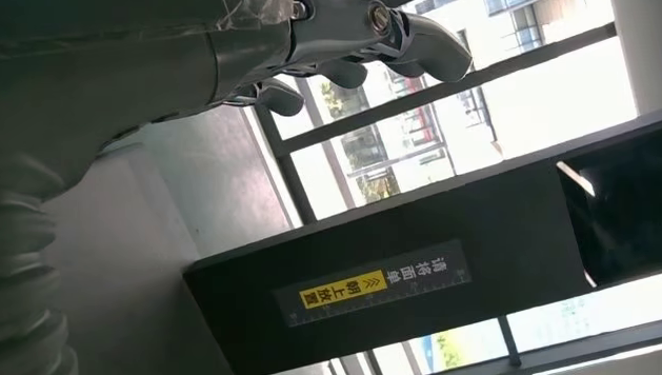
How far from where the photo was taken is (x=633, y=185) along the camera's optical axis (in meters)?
0.40

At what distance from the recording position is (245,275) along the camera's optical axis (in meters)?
0.51

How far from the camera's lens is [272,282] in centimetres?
50.8

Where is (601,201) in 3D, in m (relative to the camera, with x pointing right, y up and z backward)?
(0.257, -0.013, -0.412)

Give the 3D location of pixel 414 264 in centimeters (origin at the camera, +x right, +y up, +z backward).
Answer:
(8.7, -8.1, -46.7)

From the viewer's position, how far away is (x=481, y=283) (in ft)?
1.50

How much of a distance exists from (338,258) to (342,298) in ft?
0.15

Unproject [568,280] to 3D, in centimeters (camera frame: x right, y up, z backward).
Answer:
(24.0, -9.4, -43.8)

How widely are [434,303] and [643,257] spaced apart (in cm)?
20.9

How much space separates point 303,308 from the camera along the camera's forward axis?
50.6cm

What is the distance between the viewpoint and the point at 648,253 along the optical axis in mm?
415

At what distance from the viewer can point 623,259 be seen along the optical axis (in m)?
0.42

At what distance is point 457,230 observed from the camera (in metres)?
0.45

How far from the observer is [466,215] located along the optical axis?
44.3 cm

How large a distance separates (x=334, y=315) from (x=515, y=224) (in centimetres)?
21.7
